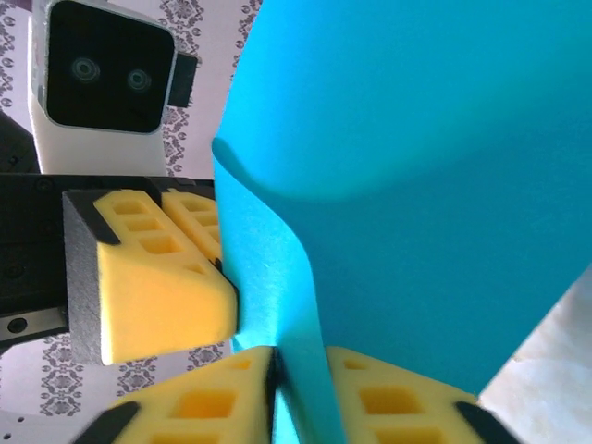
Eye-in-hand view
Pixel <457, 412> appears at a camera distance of 2.3 inches.
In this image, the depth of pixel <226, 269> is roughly 4.1 inches.
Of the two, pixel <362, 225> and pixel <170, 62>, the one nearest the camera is pixel <362, 225>.
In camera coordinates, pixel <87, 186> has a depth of 5.4 inches.
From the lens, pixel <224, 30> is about 25.2 inches away.
